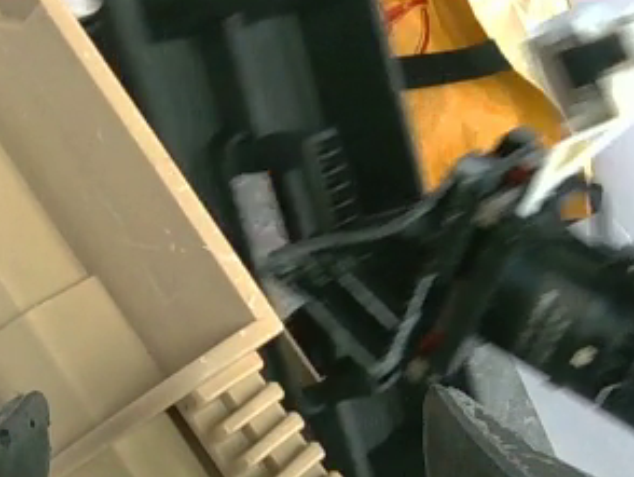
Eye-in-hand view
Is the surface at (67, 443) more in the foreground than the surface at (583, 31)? Yes
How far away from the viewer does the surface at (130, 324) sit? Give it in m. 0.176 meters
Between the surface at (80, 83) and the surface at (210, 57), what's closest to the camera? The surface at (80, 83)
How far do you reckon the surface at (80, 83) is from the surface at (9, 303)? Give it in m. 0.047 meters
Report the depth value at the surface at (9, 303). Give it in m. 0.168 meters
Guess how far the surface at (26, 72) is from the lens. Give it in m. 0.175 meters
